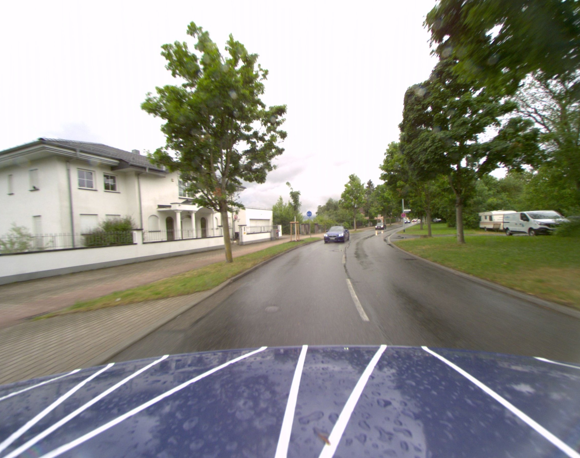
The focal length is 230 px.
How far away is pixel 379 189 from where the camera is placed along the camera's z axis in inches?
2525

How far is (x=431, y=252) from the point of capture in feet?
35.3

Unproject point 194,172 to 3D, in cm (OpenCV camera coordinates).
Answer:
(-369, -221, 939)

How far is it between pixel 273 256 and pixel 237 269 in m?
3.24

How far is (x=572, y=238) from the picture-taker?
11.0 metres

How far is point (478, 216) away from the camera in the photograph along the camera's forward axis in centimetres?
2871

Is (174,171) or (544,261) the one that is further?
(174,171)

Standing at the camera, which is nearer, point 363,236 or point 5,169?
point 5,169

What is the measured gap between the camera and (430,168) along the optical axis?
10.9 m

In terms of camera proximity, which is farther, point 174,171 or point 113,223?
point 113,223

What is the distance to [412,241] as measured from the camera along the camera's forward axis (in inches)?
648

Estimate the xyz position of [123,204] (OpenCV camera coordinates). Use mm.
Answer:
(-11972, -1742, 17817)

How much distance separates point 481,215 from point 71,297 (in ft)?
126

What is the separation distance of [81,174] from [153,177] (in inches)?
190

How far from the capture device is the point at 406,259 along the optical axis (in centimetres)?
1047

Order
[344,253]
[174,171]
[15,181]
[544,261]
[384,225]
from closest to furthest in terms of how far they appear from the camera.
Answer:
[544,261]
[174,171]
[344,253]
[15,181]
[384,225]

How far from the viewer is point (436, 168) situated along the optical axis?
1058cm

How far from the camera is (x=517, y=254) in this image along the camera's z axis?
328 inches

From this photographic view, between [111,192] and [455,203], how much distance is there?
2219 cm

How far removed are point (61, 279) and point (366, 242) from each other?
18.4 meters

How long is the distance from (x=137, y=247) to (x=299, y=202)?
1245 centimetres

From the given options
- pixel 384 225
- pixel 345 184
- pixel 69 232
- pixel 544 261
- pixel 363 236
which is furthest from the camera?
pixel 384 225

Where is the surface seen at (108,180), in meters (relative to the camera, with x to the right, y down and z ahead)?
(-12.46, -3.38, 17.06)
